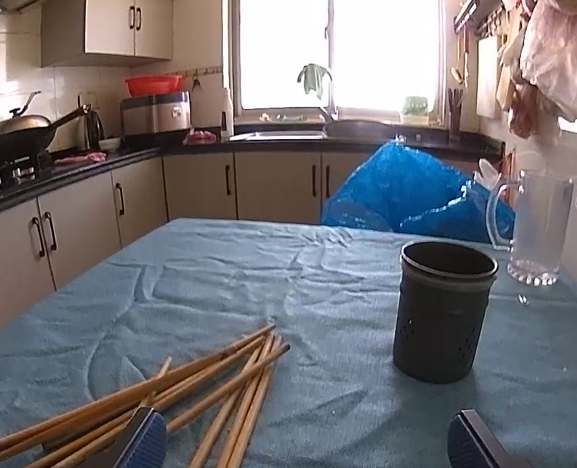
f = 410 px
<question>What distance separates the dark cup seen at (x=442, y=314) from the spot at (x=97, y=399), in cm?</question>
<answer>Approx. 28.4 cm.</answer>
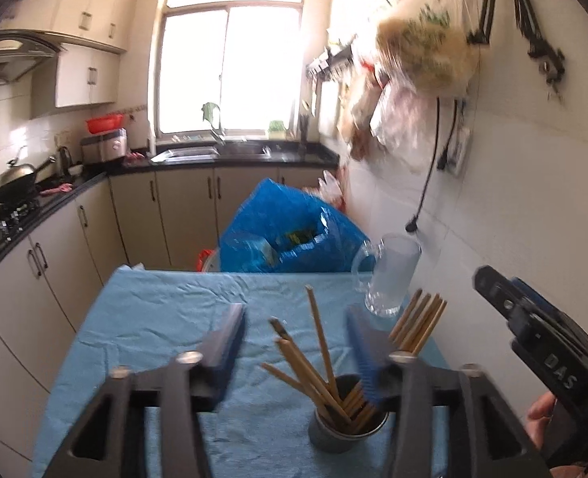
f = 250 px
<question>What distance separates the dark round metal cup seen at (x=345, y=427) from the spot at (x=127, y=185), in cm?</question>
<answer>Approx. 160.5 cm.</answer>
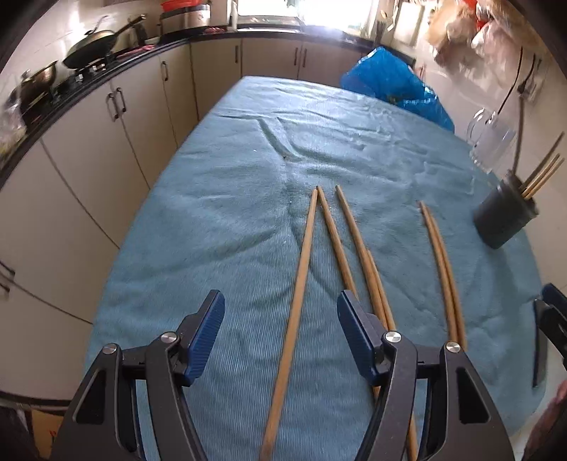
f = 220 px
<question>What distance separates the blue cloth seen at (x=227, y=220) from the single chopstick seen at (x=296, y=312), in cm?</question>
<answer>Approx. 9.8 cm.</answer>
